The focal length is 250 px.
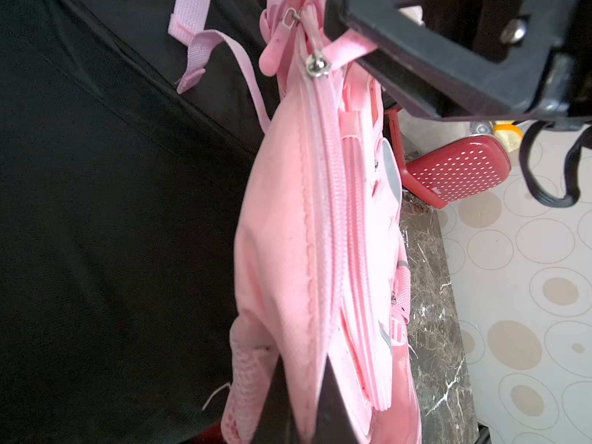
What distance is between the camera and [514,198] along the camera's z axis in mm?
650

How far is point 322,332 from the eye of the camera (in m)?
0.07

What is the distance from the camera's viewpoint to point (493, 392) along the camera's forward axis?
2.011ft

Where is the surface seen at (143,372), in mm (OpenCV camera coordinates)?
(-79, 73, 131)

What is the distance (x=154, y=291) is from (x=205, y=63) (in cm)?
16.4

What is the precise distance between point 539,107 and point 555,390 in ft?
2.62

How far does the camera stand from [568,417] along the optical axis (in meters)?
0.52

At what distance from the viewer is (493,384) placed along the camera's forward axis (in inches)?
24.17

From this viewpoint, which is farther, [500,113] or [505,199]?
[505,199]

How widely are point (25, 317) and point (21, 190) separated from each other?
0.180 feet

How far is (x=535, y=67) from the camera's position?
61mm

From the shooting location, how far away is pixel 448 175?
1.768 ft

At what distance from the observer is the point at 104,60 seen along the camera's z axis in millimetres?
158

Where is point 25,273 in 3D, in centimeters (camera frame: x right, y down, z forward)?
(-11.9, 2.1, 11.3)

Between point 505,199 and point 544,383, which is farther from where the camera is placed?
point 505,199

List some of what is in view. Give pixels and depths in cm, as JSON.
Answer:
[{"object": "silver slider", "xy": [317, 65], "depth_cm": 8.0}]

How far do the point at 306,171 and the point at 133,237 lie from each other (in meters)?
0.13

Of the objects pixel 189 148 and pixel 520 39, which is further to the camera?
pixel 189 148
